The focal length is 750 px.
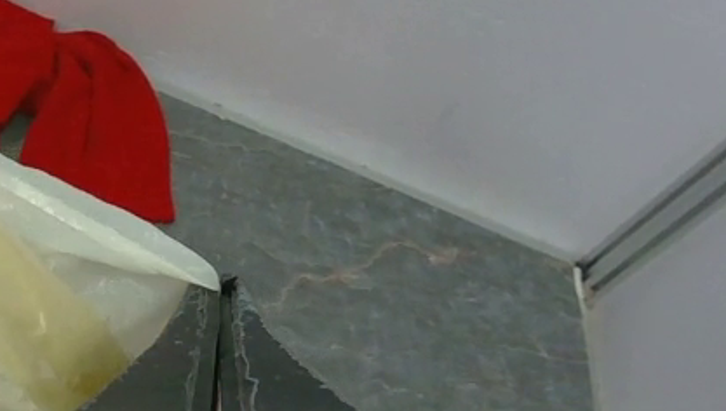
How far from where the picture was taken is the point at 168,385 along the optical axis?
8.6cm

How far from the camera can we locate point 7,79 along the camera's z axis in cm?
52.7

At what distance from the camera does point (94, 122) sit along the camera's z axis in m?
0.57

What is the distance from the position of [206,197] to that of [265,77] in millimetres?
133

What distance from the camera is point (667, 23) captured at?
23.74 inches

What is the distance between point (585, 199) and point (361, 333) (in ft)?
0.88

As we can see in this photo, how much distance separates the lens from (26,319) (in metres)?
0.12

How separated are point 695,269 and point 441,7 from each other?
11.89 inches

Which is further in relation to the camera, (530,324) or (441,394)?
(530,324)

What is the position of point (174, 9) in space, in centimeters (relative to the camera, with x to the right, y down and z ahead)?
(-16.0, -16.6, 62.2)

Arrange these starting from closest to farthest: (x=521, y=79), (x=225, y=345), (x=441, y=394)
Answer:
(x=225, y=345)
(x=441, y=394)
(x=521, y=79)

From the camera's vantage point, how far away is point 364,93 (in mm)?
665

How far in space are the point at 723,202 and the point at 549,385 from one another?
20.9cm

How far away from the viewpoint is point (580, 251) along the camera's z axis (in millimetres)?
766

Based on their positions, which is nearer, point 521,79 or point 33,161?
point 33,161

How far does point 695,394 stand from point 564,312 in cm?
12.1

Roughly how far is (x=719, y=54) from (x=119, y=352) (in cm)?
58.9

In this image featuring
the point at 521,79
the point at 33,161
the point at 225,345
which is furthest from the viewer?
the point at 521,79

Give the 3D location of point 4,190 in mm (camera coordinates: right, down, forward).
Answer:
(-67, -3, 132)

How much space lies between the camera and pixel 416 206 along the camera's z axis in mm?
700

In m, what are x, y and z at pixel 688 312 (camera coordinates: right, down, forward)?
(0.255, 0.086, 0.657)

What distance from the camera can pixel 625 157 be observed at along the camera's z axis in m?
0.69

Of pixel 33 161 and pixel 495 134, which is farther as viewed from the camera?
pixel 495 134
